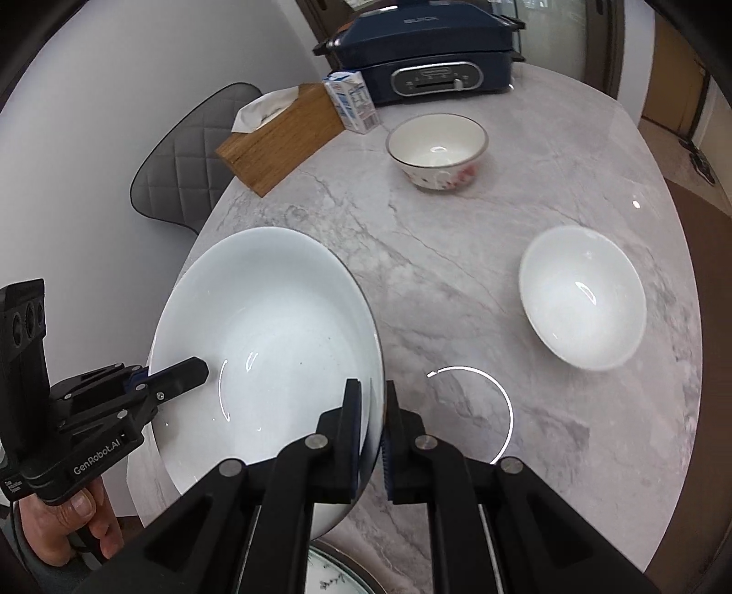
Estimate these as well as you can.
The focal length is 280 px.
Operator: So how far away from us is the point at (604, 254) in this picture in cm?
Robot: 17.7
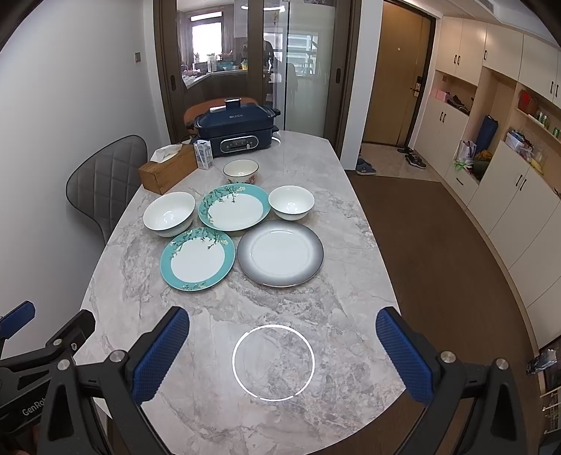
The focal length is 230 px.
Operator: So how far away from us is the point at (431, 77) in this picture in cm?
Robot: 215.6
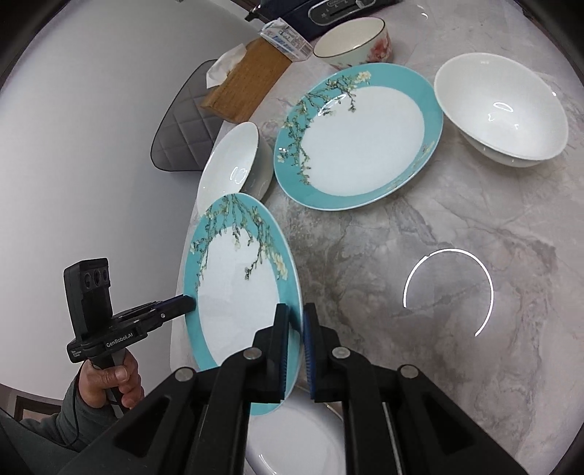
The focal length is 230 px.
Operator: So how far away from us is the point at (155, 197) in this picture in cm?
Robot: 77.9
